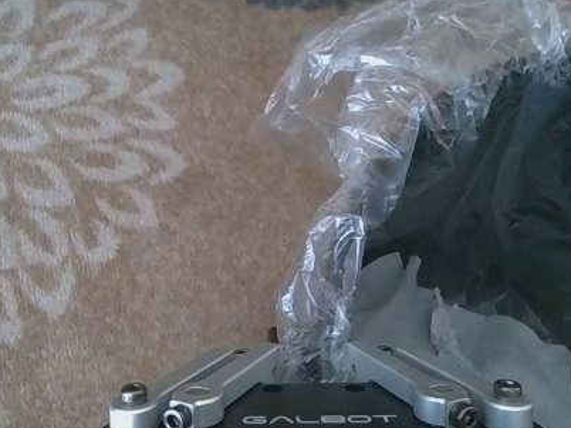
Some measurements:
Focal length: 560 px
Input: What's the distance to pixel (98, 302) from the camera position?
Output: 435 mm.
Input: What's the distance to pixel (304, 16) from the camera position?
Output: 609 mm.
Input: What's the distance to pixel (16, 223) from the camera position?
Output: 446 mm.
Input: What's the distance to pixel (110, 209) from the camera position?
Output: 469 mm.
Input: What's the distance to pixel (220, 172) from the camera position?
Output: 507 mm.
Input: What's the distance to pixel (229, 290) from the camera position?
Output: 464 mm.
